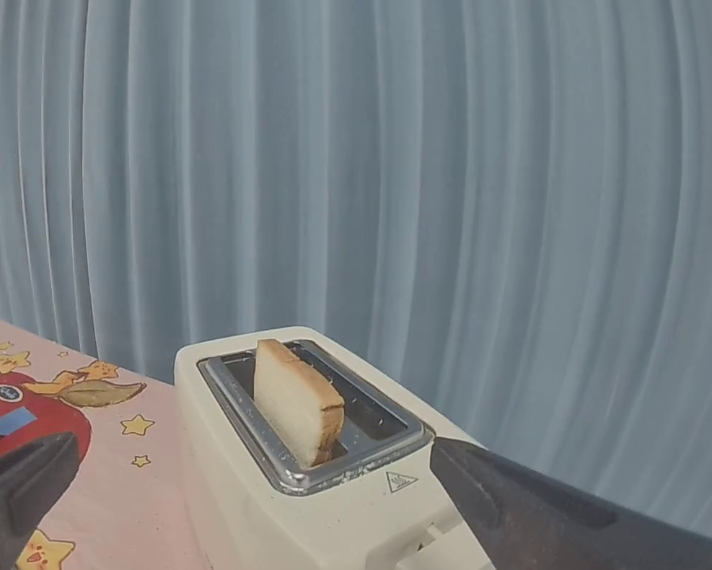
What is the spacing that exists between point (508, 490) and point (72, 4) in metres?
1.588

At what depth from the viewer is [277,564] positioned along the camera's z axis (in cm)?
13.7

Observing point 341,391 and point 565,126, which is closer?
point 341,391

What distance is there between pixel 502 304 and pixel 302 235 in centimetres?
48.5

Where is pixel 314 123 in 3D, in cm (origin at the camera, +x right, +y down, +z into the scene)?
(-8.4, -37.1, 81.7)

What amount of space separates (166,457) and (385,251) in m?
0.653

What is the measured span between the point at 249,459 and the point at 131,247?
1061 mm

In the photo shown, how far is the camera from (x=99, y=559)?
0.709 feet

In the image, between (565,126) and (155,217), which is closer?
(565,126)

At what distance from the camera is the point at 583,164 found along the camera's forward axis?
74.2 centimetres

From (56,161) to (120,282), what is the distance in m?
0.515

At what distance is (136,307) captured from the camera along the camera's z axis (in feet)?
3.448

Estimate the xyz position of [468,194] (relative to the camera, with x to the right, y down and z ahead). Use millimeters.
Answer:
(253, -195, 825)

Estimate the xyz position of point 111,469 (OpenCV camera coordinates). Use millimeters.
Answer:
(-240, 200, 312)

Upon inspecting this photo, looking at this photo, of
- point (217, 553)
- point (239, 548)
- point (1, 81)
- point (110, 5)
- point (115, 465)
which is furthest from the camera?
point (1, 81)

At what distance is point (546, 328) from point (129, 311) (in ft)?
3.993

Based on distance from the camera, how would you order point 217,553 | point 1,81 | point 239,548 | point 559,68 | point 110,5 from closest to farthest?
point 239,548 → point 217,553 → point 559,68 → point 110,5 → point 1,81

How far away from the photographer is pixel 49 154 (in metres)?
0.985

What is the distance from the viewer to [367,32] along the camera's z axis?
0.785 m

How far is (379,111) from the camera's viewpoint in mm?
835

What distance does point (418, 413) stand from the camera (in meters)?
0.229

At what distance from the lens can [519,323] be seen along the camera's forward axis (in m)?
0.866

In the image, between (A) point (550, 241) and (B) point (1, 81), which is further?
(B) point (1, 81)
